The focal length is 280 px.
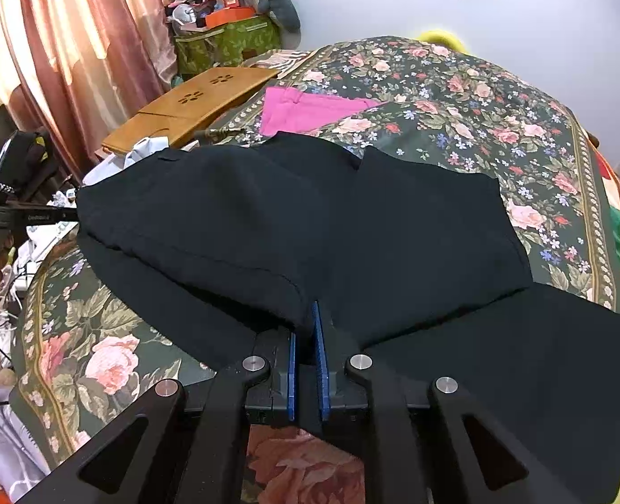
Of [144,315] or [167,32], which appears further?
[167,32]

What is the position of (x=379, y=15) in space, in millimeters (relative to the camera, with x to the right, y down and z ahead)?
(390, -1254, 1046)

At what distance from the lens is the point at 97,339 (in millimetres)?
118

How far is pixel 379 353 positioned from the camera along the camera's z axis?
0.405ft

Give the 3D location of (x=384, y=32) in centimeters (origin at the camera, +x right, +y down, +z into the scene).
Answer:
(42.1, -118.7, 111.9)

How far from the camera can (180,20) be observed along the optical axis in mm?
1150

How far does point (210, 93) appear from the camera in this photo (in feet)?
2.20

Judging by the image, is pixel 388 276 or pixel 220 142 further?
pixel 220 142

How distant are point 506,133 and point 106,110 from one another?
1794 mm

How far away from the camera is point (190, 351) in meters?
0.12

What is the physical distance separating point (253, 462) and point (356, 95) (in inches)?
25.53

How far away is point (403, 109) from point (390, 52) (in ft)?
1.26

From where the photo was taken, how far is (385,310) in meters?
0.13

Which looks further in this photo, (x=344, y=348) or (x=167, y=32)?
(x=167, y=32)

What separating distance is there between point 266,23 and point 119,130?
4.011 feet

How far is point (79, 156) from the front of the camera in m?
1.14

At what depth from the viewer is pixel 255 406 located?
0.07 m
